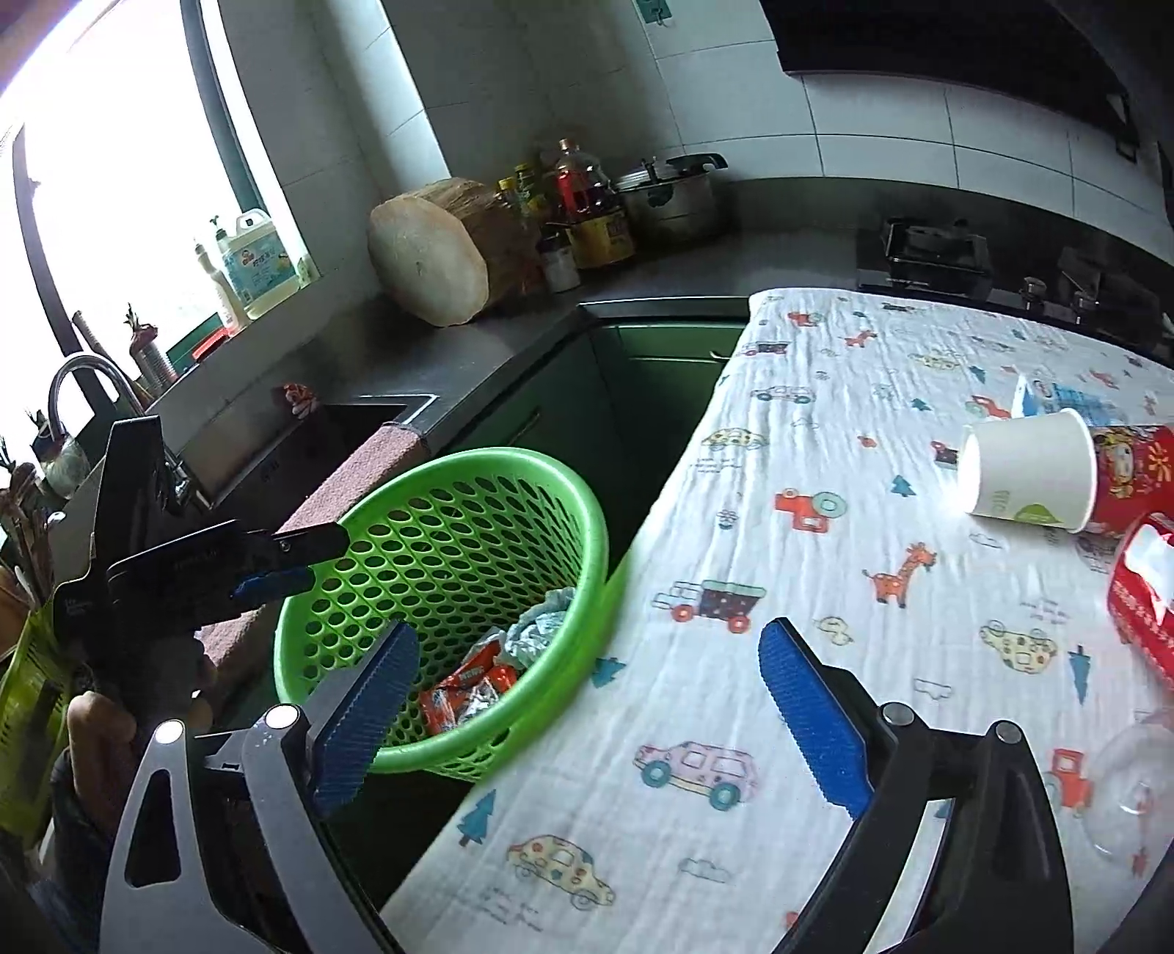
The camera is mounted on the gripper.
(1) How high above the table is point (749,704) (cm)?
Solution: roughly 0.0 centimeters
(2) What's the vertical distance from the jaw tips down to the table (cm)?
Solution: roughly 9.1 centimeters
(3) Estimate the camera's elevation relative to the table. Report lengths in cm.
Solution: roughly 19.9 centimeters
